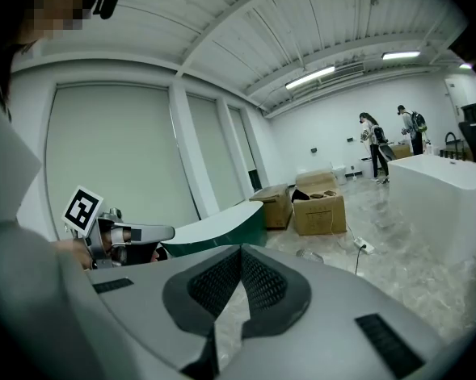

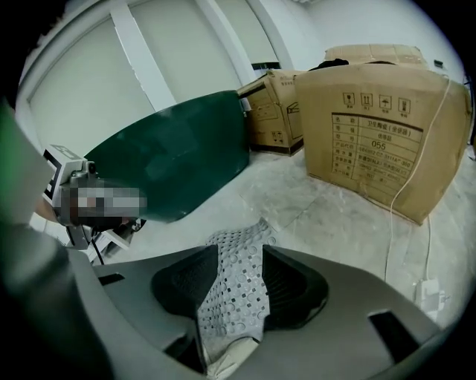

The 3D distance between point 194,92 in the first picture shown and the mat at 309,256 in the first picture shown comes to 2.8 m.
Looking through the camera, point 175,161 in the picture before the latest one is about 1.5 m away.
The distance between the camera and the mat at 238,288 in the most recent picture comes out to 0.2 m.
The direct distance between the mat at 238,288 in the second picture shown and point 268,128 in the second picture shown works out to 0.9 m.
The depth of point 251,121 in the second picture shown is 0.8 m.
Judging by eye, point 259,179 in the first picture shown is 3.0 m from the camera.
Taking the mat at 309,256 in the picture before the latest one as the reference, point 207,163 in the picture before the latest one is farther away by 0.9 m.
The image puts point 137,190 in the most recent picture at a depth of 0.4 m.
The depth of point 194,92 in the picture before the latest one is 1.7 m.
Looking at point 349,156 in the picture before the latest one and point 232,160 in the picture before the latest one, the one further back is point 349,156 in the picture before the latest one.
